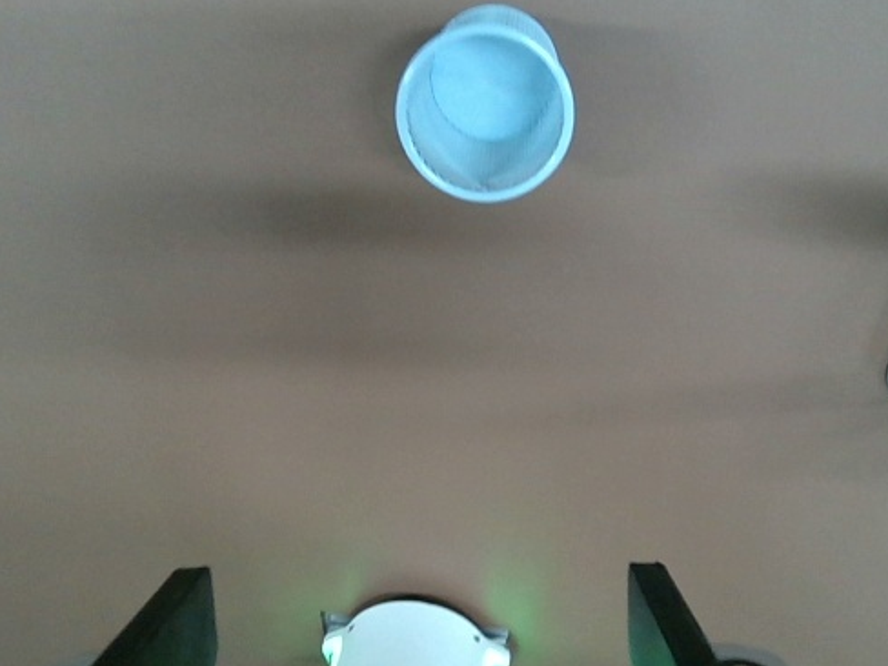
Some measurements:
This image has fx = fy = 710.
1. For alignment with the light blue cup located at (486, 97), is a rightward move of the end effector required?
yes
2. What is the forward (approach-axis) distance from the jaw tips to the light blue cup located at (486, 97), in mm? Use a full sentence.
Along the gripper's pointing direction, the light blue cup located at (486, 97) lies ahead of the fingertips by 297 millimeters.
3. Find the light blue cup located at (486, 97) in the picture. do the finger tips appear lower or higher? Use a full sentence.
In the picture, the finger tips appear lower than the light blue cup located at (486, 97).
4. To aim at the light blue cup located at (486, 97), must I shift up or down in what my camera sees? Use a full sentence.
To be aimed dead at the light blue cup located at (486, 97), I should move in my camera view up.
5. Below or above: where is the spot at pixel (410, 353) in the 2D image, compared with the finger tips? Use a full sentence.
The spot at pixel (410, 353) appears above the finger tips in the 2D image.
